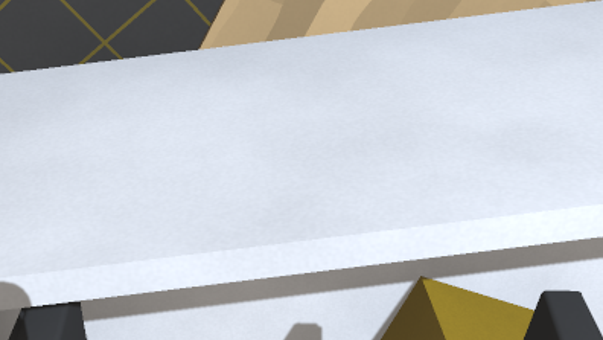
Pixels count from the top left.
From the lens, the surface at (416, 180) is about 4.8 inches away.
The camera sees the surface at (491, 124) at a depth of 5.3 inches.
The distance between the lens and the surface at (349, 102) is 5.7 inches.
